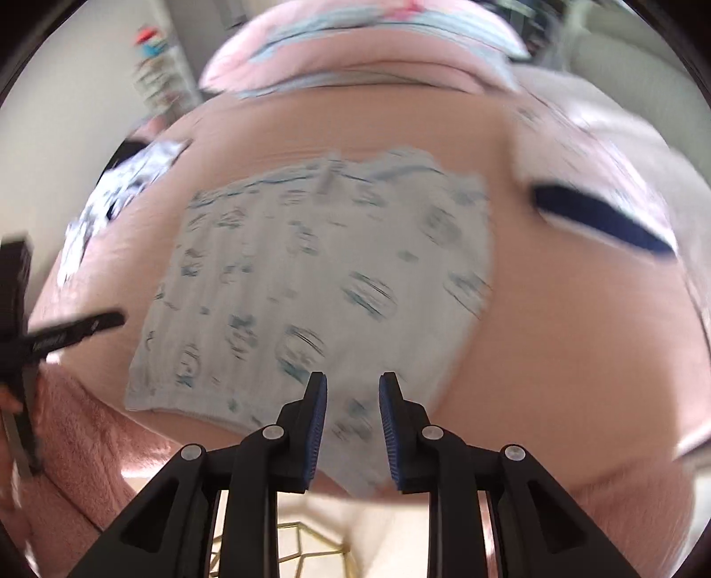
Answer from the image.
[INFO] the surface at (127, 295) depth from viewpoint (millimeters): 301
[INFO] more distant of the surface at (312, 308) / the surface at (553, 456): surface at (312, 308)
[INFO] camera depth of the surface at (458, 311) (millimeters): 212
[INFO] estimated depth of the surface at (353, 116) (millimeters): 448
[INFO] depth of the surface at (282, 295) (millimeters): 243
